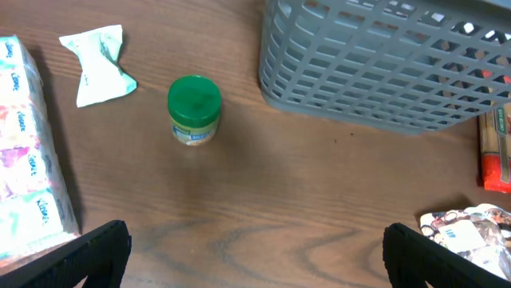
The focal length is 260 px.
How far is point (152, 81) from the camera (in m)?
0.408
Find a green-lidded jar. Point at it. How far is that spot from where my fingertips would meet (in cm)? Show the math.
Where the fingertips would meet: pixel (254, 236), depth ≈ 9.5 cm
Green-lidded jar: pixel (194, 92), depth ≈ 32.2 cm
Forward = object depth - fingertip depth = 32.2 - 9.5 = 22.7 cm
Right of the fingertips ≈ -7.7 cm
Down from the fingertips ≈ -9.8 cm
Distance = sqrt(forward^2 + right^2 + down^2) = sqrt(22.7^2 + (-7.7)^2 + (-9.8)^2) = 25.9 cm
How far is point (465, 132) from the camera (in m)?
0.527
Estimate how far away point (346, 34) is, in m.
0.268
